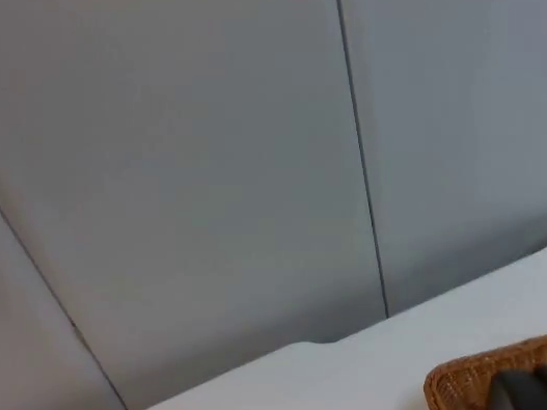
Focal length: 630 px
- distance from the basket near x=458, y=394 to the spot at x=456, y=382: 1.5 centimetres
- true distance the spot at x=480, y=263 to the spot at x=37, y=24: 69.2 centimetres
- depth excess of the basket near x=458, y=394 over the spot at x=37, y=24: 13.8 centimetres
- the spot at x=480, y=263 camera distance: 95.6 centimetres
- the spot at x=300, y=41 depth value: 65.2 centimetres
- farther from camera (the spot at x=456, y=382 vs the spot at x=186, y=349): the spot at x=186, y=349
